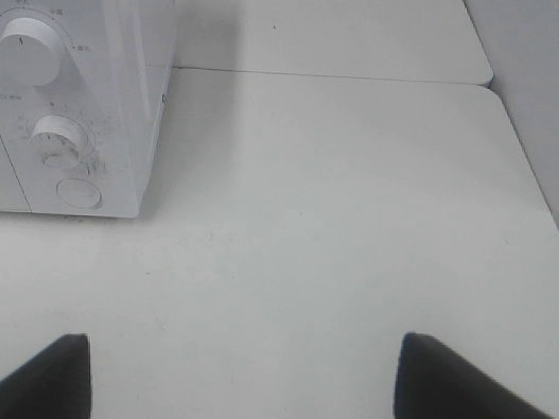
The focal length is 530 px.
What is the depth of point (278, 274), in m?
0.456
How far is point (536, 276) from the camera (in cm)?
47.2
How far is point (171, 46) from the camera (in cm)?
59.9
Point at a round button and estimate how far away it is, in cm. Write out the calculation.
Location: (32, 50)
Endpoints: (19, 82), (42, 22)
Apparent size = sqrt((42 - 19)^2 + (82 - 22)^2) = 64 px
Real size ≈ 4.0 cm
Depth = focal length * real size / apparent size = 530 * 4.0 / 64 = 33.1 cm
